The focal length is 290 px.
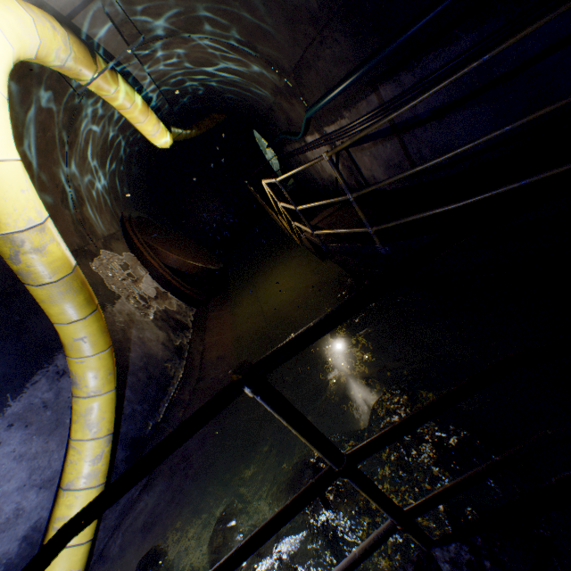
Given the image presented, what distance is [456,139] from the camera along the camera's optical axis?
3377 millimetres

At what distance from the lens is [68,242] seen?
14.2 ft

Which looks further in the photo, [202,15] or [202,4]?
[202,15]

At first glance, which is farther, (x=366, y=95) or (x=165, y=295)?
(x=165, y=295)

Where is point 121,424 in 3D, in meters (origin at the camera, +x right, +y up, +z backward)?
(-2.16, -1.83, -3.76)

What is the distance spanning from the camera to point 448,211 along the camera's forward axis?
3068 millimetres

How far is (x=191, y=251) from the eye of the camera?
26.1ft

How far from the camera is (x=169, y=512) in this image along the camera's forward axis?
11.0ft

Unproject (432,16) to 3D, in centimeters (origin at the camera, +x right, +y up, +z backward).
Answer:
(138, 252, -268)

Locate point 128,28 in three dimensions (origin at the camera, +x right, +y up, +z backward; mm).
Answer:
(-2065, 3395, -3766)

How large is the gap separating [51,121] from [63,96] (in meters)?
0.39

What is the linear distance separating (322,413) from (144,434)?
250cm

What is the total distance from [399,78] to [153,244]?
18.3 feet

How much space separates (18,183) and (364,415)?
3656 millimetres

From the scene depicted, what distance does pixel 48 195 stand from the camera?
161 inches

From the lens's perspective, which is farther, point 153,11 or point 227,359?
point 227,359

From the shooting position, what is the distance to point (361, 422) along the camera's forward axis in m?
2.98

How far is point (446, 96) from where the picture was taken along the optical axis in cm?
314

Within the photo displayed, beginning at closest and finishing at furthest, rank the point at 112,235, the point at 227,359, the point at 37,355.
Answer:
the point at 37,355 < the point at 227,359 < the point at 112,235

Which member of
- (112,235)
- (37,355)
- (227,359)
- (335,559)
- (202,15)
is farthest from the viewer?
(112,235)

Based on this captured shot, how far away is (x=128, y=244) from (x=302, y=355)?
4.58 m

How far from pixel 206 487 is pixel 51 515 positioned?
1511 millimetres

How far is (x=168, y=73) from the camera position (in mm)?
5516
